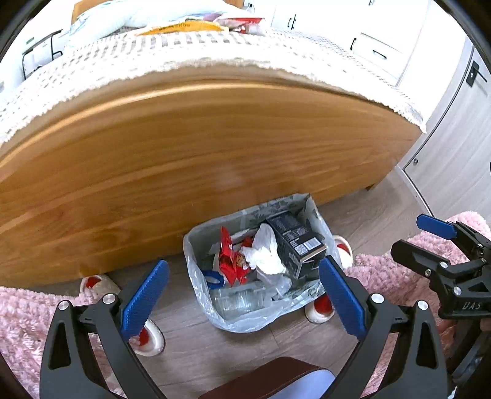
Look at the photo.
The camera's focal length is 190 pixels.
- required jaw opening for the black box: 8 cm
- the black box depth from viewpoint: 31 cm
